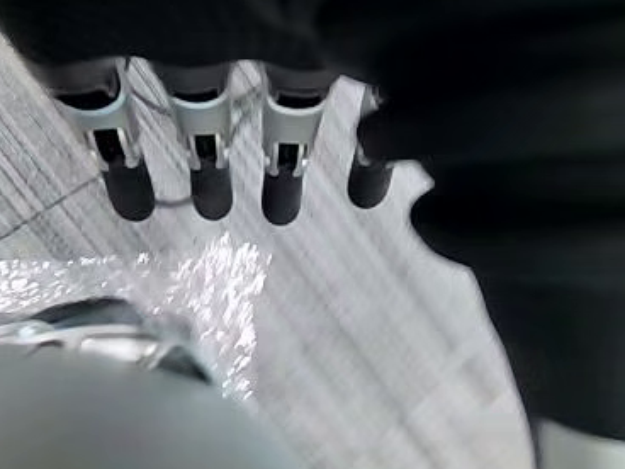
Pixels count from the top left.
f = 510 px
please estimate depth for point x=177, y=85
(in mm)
134 mm
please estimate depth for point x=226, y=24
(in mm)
78 mm
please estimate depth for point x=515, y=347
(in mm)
69 mm
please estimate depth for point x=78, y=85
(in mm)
107 mm
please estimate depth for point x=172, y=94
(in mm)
141 mm
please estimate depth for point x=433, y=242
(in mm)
68 mm
